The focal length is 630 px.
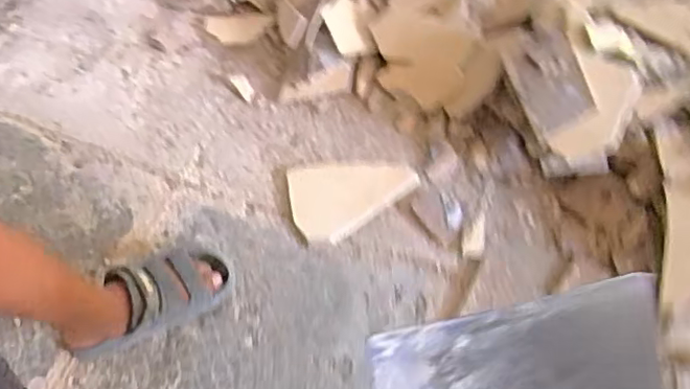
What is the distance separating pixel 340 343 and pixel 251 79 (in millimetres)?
544

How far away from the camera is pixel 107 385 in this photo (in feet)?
3.156

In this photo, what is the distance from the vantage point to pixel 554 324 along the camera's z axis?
65.7 cm

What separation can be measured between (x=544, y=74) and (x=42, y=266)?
0.801 m

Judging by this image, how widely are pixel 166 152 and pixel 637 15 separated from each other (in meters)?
0.864

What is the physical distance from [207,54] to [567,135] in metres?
0.710

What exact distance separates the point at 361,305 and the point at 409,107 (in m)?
0.376

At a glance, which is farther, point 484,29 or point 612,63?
point 484,29

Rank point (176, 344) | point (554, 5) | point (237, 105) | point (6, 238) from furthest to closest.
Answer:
point (237, 105)
point (554, 5)
point (176, 344)
point (6, 238)

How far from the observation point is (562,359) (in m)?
0.662

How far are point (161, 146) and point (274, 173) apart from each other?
22.1cm

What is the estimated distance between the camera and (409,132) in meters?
1.143

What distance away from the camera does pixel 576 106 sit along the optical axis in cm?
100.7

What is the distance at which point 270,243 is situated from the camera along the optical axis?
105.7cm

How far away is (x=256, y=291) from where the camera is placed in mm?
1034

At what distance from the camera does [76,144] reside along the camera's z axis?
46.32 inches

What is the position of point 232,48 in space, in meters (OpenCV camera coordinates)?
(-0.227, -0.294, 1.273)

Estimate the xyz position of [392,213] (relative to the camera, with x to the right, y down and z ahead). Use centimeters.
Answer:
(8.1, 3.3, 107.1)

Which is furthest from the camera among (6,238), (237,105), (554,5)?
(237,105)

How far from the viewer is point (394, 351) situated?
0.609m

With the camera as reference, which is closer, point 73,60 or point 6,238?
point 6,238

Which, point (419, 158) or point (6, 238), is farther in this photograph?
point (419, 158)

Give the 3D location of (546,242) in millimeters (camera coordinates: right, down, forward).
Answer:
(330, 78, 1033)
